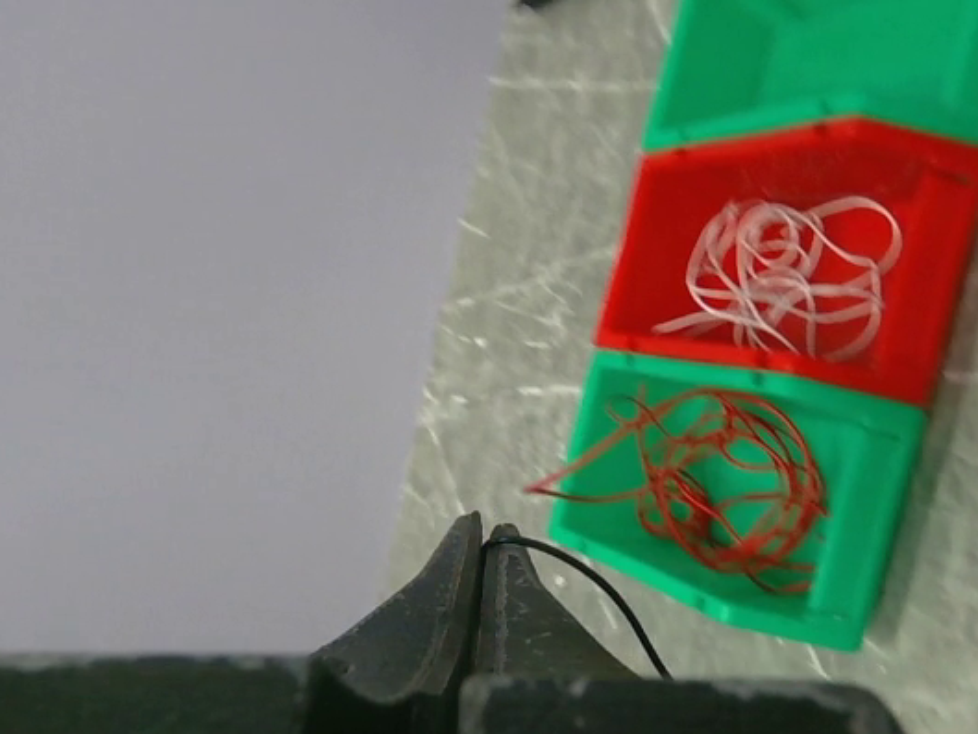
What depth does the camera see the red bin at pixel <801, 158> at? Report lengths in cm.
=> 36.5
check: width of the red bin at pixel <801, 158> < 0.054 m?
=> No
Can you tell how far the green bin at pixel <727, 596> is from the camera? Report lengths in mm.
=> 356
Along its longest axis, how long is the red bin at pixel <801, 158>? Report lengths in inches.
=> 7.3
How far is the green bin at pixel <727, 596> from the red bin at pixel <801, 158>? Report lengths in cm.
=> 22.4
